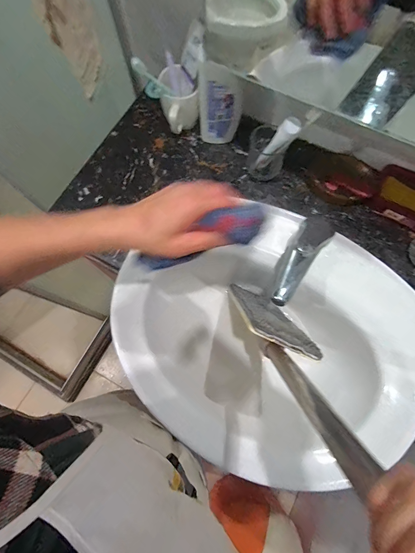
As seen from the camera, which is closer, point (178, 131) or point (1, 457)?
point (1, 457)

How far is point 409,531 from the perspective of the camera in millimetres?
110

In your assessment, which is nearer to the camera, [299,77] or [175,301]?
[175,301]

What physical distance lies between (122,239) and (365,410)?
1.558 ft

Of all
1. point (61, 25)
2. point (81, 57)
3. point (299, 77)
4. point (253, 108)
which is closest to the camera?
point (61, 25)

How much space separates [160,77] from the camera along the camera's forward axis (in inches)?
22.55

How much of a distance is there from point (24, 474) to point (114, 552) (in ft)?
0.228

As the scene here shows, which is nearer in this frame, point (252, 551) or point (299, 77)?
point (299, 77)

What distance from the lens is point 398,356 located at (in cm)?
46.9

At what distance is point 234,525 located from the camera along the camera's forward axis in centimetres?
88.1

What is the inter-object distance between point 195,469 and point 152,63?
32.87 inches

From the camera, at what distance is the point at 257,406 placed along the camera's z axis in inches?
21.14

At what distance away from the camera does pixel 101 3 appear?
0.540 metres

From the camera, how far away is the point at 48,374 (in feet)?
4.097

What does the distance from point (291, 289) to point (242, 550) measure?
0.906 m

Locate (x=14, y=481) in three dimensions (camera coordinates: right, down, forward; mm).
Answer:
(-107, 113, 155)

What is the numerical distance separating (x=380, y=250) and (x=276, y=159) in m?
0.272

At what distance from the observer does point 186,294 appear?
0.611 metres

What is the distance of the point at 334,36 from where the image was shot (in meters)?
0.452

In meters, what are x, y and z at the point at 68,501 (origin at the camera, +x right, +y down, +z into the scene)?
(-0.082, 0.133, 0.165)

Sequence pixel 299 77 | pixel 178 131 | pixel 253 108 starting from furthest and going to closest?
pixel 299 77 > pixel 178 131 > pixel 253 108

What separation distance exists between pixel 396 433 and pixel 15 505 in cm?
50.3

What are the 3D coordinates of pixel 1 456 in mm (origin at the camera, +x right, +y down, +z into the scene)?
(-118, 103, 160)
